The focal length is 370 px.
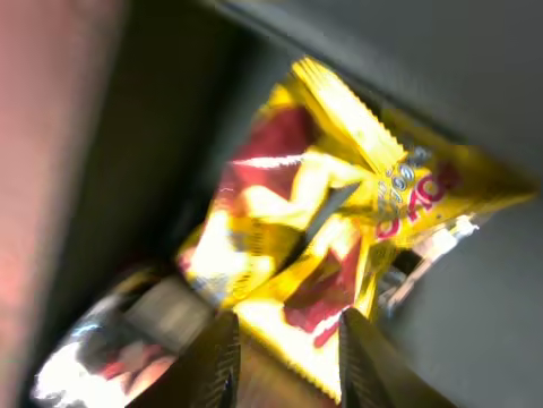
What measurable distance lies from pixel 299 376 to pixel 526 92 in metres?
0.135

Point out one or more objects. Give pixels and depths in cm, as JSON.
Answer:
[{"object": "yellow-and-red packet", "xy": [310, 239], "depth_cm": 13.9}]

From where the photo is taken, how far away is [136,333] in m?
0.136

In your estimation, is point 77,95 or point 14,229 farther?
point 14,229

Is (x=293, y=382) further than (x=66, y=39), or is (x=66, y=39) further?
(x=66, y=39)

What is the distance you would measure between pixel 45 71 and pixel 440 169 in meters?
0.188

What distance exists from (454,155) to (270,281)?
7.8cm

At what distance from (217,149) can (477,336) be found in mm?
137

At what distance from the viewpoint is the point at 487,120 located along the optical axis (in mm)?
130

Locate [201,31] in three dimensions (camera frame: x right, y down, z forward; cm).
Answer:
(-2.1, -5.1, 10.9)

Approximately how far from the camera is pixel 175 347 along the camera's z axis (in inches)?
5.39

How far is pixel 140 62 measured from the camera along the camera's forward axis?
0.304ft

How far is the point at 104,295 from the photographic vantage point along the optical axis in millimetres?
142

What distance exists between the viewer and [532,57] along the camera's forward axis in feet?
0.395

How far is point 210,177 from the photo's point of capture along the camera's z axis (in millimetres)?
168

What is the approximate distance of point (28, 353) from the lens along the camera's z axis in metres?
0.124

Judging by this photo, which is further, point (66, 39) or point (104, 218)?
point (66, 39)

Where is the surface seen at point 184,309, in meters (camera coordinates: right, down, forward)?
(-0.034, 0.042, 0.148)
